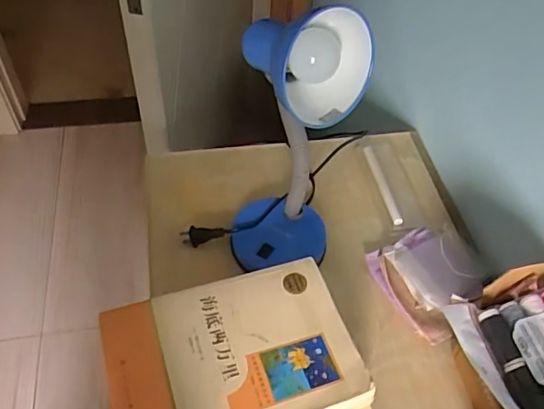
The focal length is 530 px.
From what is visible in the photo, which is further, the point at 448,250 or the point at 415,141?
the point at 415,141

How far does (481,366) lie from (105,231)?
6.058 feet

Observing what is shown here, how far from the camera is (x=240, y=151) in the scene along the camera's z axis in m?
0.804

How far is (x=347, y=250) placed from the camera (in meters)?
0.697

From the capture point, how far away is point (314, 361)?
1.691ft

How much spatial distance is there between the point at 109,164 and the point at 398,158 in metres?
1.342

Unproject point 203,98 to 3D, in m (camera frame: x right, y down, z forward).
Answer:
(-0.167, -0.261, 1.294)

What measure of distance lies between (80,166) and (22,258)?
51.5 cm

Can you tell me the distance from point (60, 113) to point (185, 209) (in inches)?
57.22

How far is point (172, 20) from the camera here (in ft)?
3.497

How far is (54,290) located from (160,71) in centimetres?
134.6

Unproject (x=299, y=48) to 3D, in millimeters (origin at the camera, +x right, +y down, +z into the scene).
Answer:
(26, -148, 500)

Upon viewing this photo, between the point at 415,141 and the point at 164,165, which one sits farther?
the point at 415,141

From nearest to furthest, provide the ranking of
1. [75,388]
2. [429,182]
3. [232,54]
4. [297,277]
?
[297,277]
[429,182]
[232,54]
[75,388]

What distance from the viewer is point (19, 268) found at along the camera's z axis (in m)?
2.150

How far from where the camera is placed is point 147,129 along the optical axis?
1350mm

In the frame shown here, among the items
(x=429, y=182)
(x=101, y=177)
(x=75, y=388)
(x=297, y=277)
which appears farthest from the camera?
(x=101, y=177)

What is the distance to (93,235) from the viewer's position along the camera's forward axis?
6.910 feet

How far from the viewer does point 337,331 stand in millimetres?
533

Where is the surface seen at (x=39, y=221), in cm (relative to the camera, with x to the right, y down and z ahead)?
(-91.4, 6.6, 207.9)

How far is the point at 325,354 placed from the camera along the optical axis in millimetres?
522

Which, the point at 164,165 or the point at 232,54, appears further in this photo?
the point at 232,54

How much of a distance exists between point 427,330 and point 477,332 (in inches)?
5.06
